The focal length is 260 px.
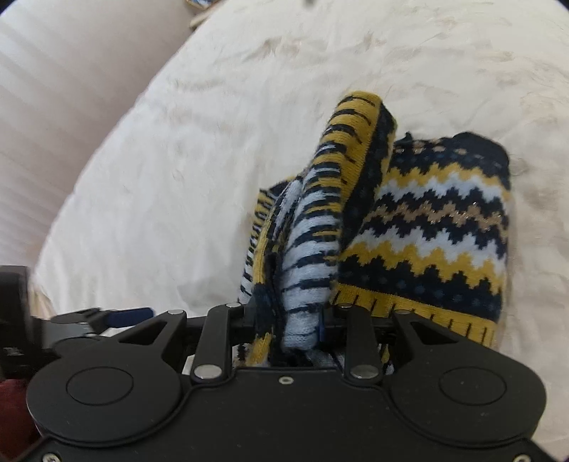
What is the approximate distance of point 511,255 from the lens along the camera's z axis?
142 mm

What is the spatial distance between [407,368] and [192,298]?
255 mm

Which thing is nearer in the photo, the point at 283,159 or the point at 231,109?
the point at 283,159

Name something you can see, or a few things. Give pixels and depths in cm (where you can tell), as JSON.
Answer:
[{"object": "blanket", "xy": [177, 178], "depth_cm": 35.8}, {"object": "garment", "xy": [427, 227]}]

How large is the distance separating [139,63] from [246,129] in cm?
130.6

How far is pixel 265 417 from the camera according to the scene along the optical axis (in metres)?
0.044

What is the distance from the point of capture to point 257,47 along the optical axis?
0.401 m

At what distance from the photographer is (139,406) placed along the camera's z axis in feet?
0.133

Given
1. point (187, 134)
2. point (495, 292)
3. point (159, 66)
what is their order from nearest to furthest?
point (495, 292)
point (187, 134)
point (159, 66)

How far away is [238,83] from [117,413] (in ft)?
1.453

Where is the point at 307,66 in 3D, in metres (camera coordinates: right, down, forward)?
(0.030, -0.235, 0.320)

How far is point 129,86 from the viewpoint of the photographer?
1075 mm

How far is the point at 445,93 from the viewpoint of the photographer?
216 mm

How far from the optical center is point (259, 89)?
0.344 m

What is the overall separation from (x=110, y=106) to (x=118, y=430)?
1.489 m

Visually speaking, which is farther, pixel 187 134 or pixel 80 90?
pixel 80 90

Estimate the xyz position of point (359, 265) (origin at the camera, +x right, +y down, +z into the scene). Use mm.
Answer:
(53, 22, 187)

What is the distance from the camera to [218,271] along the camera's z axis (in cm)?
26.6
